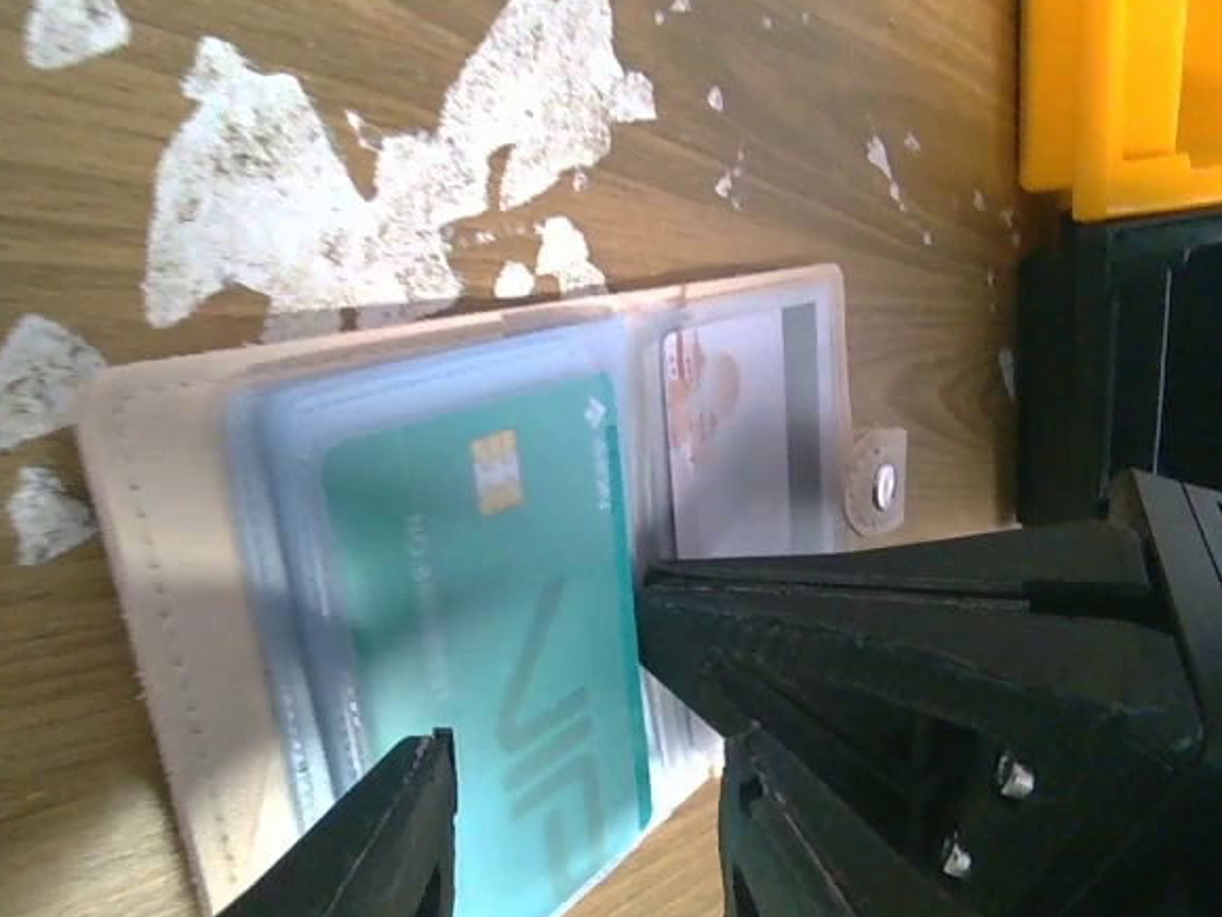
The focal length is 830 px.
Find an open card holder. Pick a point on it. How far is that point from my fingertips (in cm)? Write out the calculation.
Where the fingertips would meet: at (587, 786), depth ≈ 9.5 cm
Open card holder: at (152, 547), depth ≈ 9.2 cm
Ahead = object depth − fingertip depth = 9.2 − 9.5 = -0.3 cm
Right of the fingertips ≈ -4.8 cm
Down from the fingertips ≈ -2.8 cm
Straight-line distance = √(ahead² + right² + down²) = √((-0.3)² + (-4.8)² + (-2.8)²) = 5.6 cm
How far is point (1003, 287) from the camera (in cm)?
27.3
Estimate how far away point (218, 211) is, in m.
0.097
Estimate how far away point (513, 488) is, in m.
0.118
